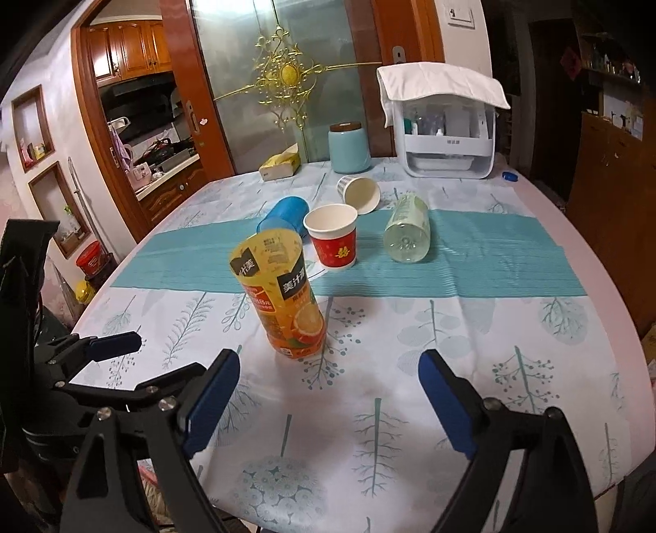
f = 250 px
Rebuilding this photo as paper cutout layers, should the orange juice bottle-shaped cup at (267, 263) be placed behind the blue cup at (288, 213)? no
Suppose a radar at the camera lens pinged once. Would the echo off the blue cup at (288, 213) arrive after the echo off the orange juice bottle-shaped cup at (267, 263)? yes
